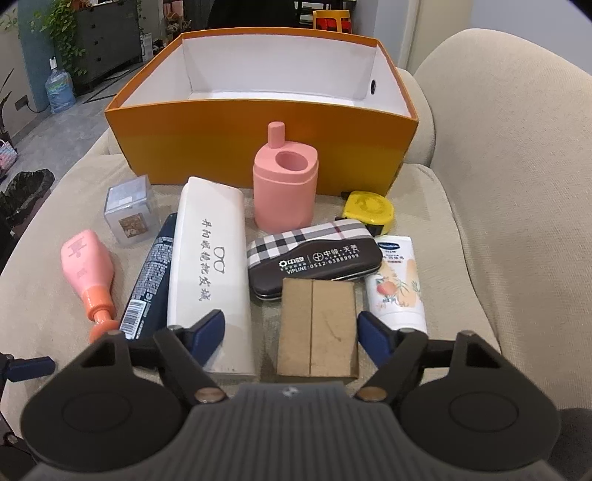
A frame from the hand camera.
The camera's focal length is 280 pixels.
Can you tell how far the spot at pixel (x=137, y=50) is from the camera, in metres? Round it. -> 2.31
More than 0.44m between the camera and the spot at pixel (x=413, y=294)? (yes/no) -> no
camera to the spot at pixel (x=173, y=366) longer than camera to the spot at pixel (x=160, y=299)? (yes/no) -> no
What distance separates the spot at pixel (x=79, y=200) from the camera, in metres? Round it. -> 0.28
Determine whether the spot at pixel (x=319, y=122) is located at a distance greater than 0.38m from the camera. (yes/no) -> no
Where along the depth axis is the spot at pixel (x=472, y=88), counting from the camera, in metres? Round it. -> 0.30
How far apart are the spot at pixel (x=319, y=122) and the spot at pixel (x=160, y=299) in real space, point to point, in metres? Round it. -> 0.18
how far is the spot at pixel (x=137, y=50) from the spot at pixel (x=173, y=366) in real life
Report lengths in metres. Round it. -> 3.83
